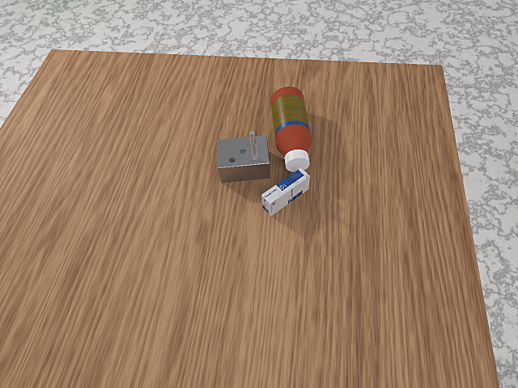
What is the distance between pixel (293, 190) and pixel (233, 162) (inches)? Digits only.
3
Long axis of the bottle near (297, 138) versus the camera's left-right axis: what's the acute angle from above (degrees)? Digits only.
86
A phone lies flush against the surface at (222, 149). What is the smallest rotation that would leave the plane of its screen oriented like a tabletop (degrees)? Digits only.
0
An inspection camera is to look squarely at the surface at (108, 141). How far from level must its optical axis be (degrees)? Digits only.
90
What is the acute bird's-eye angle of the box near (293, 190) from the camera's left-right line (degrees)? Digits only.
38
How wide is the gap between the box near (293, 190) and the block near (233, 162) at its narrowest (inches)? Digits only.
1
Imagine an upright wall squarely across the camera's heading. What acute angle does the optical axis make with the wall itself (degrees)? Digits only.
32
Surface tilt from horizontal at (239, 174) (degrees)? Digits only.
90
